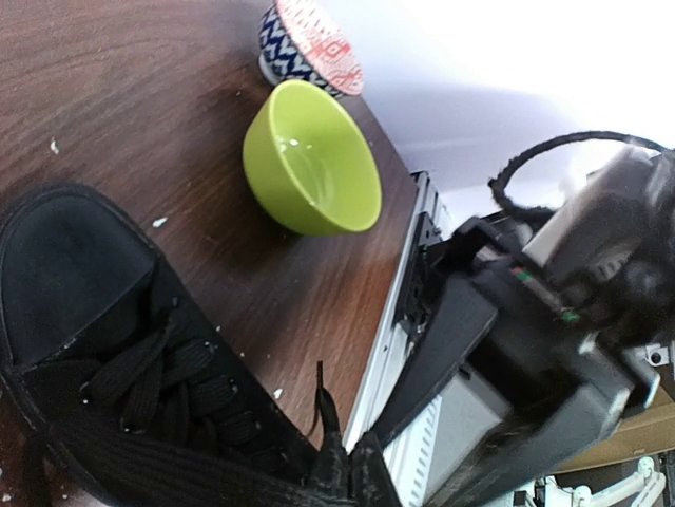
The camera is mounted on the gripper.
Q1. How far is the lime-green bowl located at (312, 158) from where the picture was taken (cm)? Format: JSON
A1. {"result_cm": 27.0}

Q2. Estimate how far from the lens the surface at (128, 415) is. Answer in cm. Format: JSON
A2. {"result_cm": 9.1}

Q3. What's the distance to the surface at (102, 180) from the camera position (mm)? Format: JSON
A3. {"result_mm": 143}

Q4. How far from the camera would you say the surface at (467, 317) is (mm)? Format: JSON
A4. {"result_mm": 109}

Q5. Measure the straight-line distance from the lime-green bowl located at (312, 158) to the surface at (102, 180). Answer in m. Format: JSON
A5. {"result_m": 0.163}

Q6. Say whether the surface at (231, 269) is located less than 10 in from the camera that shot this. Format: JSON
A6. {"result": true}

